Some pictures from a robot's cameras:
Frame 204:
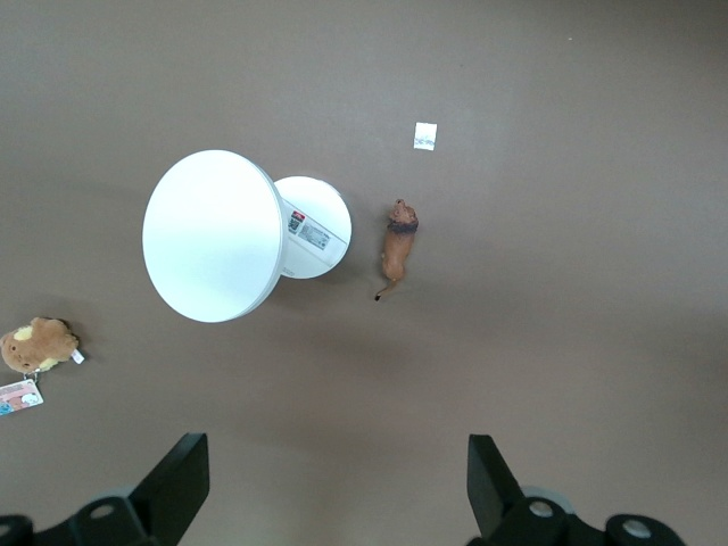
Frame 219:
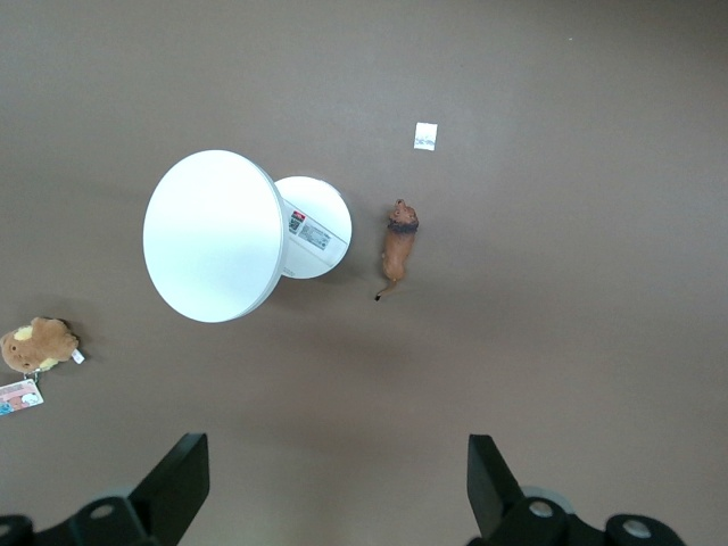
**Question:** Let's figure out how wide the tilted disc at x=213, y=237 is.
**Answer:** roughly 10 cm

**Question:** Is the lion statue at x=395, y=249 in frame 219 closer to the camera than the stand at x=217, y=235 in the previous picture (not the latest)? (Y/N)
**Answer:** N

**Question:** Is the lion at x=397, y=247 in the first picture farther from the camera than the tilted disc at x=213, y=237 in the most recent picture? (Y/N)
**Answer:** Y

